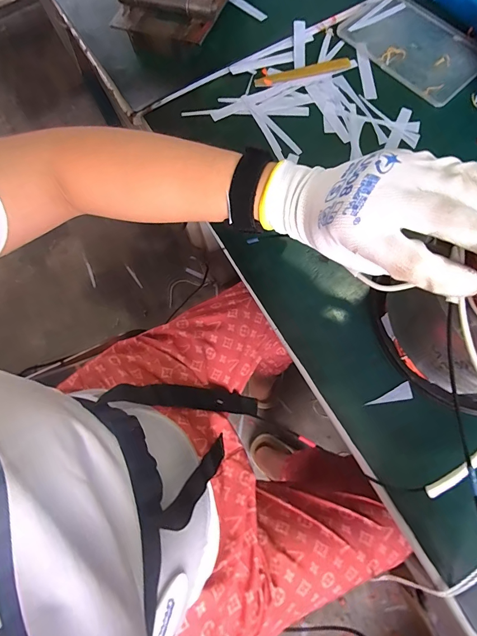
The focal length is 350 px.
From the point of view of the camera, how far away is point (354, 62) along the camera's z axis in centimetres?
43.1

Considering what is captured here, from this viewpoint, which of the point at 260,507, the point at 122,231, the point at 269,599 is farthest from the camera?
the point at 122,231

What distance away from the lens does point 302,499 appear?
586 mm

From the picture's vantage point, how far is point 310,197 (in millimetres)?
238

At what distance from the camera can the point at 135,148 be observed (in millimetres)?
271

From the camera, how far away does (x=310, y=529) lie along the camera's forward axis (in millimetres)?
545

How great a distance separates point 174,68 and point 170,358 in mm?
418

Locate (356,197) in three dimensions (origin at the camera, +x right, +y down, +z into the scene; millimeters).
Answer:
(69, -71, 194)

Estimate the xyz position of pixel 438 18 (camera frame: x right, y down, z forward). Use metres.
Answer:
(0.286, -0.430, 0.442)

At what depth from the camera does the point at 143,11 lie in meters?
0.42

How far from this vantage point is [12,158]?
253 mm

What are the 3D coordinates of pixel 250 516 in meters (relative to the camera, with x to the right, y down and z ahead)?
(0.017, 0.262, 0.513)

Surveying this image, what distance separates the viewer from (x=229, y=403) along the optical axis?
0.59m

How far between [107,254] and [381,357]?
3.537 ft

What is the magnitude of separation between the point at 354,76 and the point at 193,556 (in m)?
0.60

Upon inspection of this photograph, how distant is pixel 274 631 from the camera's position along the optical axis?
50.5 centimetres

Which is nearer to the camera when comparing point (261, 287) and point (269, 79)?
point (261, 287)

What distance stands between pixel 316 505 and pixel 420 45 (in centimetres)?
68.6

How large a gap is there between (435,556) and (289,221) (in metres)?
0.31

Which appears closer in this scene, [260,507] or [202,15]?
[202,15]

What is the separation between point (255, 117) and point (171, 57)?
0.476 ft

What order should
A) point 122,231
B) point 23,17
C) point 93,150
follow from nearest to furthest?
1. point 93,150
2. point 122,231
3. point 23,17

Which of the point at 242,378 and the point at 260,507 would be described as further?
the point at 242,378
